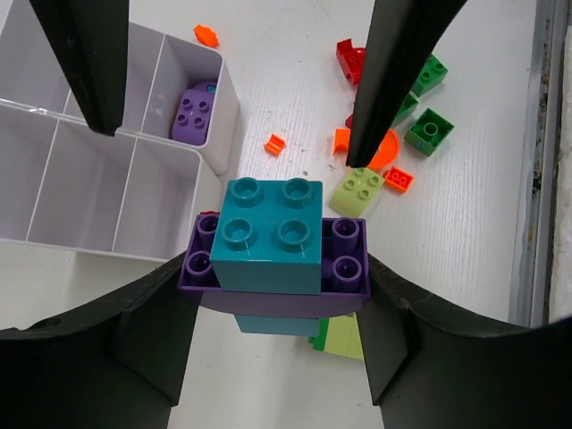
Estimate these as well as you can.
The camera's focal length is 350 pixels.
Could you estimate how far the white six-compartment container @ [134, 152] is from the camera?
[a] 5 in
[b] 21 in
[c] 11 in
[c] 11 in
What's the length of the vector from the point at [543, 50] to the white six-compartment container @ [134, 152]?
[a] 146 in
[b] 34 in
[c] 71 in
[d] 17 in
[d] 17 in
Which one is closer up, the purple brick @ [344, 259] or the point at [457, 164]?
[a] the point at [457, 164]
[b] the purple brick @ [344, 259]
[b] the purple brick @ [344, 259]
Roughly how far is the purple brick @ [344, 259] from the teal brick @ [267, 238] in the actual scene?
1 in
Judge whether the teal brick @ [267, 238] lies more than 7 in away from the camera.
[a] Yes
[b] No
[b] No
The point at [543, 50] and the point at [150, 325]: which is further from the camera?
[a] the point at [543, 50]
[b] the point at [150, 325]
[a] the point at [543, 50]
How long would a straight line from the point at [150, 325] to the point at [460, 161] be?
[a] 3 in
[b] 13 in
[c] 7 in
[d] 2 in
[b] 13 in
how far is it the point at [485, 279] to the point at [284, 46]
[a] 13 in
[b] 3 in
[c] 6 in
[a] 13 in
